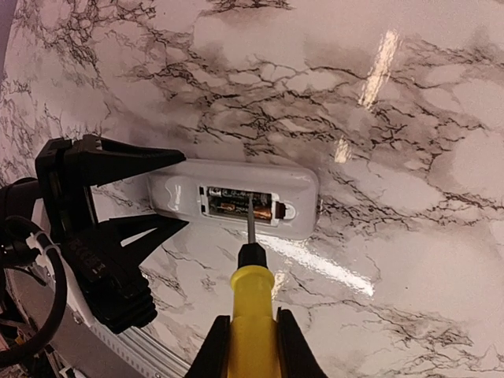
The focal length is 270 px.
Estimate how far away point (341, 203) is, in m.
0.176
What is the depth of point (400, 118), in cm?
14.8
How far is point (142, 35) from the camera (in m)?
0.208
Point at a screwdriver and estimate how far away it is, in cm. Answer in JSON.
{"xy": [254, 344], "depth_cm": 7.5}
